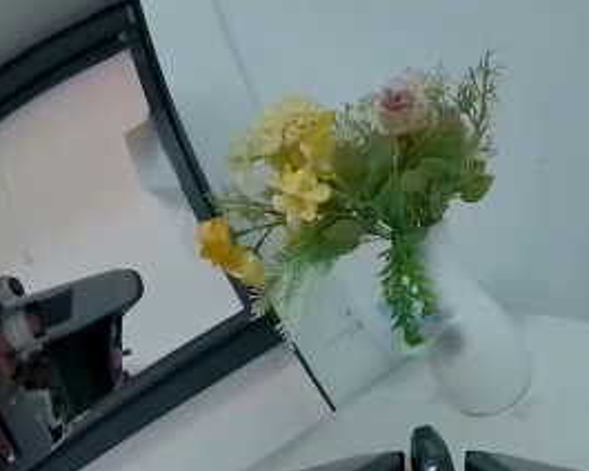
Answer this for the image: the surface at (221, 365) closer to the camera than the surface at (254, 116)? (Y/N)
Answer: N.
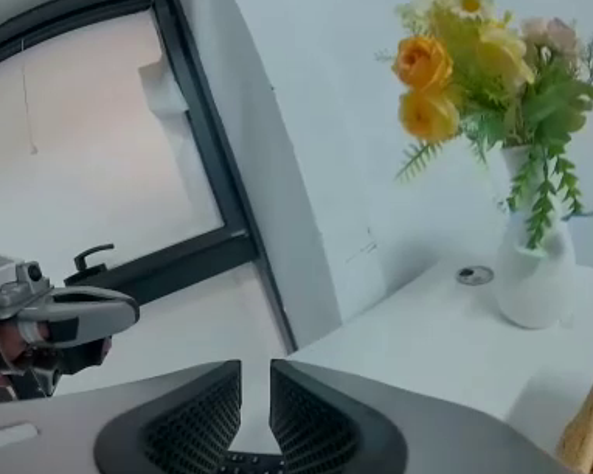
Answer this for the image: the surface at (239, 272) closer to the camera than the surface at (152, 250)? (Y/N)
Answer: N.
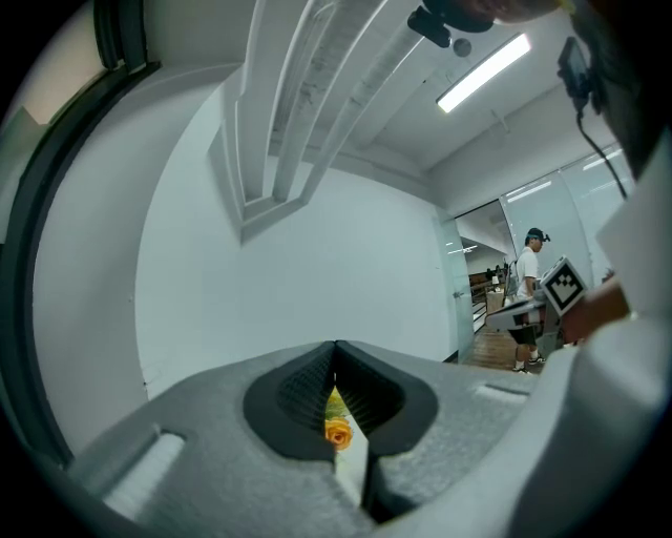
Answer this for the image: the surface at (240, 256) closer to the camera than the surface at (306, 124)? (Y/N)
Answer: N.
